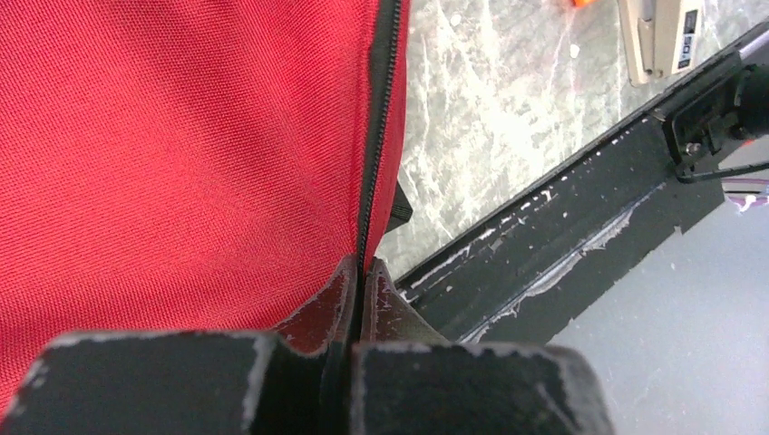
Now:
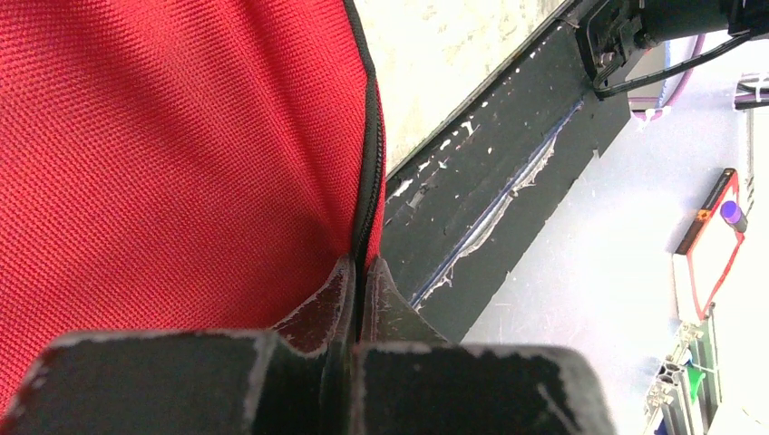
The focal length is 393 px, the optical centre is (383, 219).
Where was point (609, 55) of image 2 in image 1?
[695, 146]
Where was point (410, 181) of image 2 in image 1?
[493, 230]
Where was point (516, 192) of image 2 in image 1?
[585, 252]
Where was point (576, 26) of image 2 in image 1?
[662, 120]
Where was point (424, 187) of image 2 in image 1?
[504, 235]
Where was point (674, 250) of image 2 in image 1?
out of view
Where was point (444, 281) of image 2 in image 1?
[511, 312]
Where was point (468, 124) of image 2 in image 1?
[547, 192]
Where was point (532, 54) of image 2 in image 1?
[615, 141]
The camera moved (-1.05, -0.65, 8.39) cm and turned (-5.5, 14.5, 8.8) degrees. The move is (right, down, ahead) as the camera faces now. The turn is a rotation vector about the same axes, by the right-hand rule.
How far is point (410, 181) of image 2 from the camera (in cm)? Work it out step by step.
In image 1: (493, 230)
Lens distortion: small
With the camera's turn undone = (493, 230) rotated by (5.5, -14.5, -8.8) degrees = (389, 184)
Disparity in x = 389 - 410 = -21 px
Pixels from centre = 389 - 383 = 6 px
Depth = (focal length * move right - pixels from centre * move ahead) / disparity = (393 * (-1.05) - 6 * 8.39) / (-21) = (-412.65 - 50.34) / (-21) = -462.99 / (-21) = 22.0 cm
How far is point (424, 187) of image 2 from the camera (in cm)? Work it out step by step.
In image 1: (504, 235)
Lens distortion: small
With the camera's turn undone = (504, 235) rotated by (5.5, -14.5, -8.8) degrees = (400, 187)
Disparity in x = 400 - 424 = -24 px
Pixels from centre = 400 - 383 = 17 px
Depth = (focal length * move right - pixels from centre * move ahead) / disparity = (393 * (-1.05) - 17 * 8.39) / (-24) = (-412.65 - 142.63) / (-24) = -555.28 / (-24) = 23.1 cm
